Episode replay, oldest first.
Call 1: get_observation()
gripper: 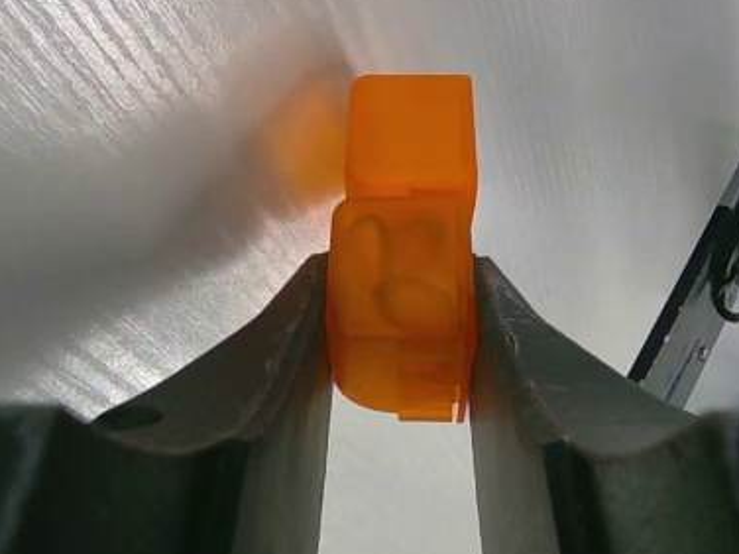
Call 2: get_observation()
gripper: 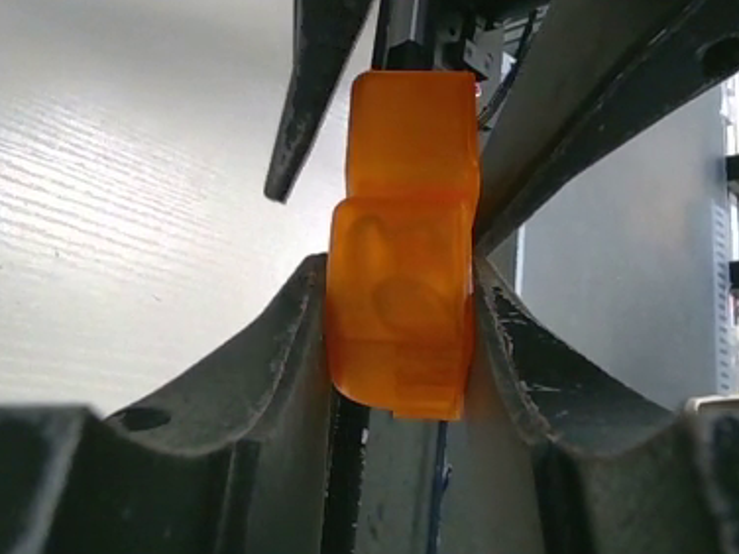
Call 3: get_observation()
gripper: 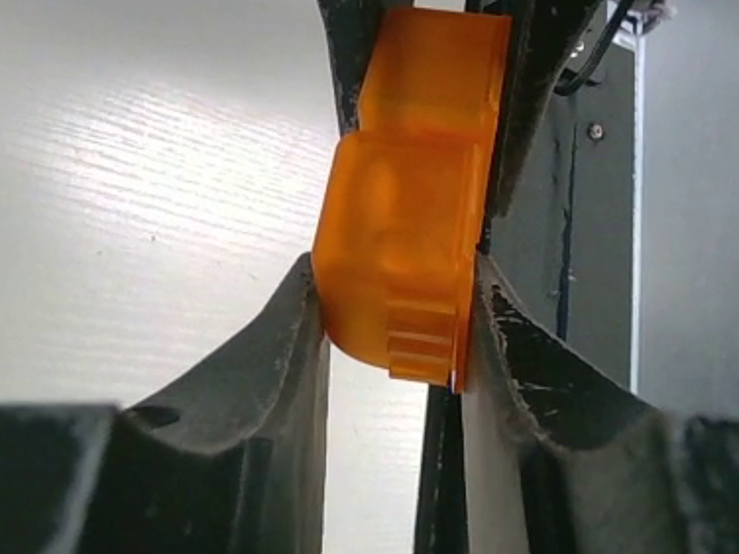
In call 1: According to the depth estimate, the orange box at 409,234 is 12.5 centimeters from the camera.
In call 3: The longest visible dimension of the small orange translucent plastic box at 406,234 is 6.4 centimeters.
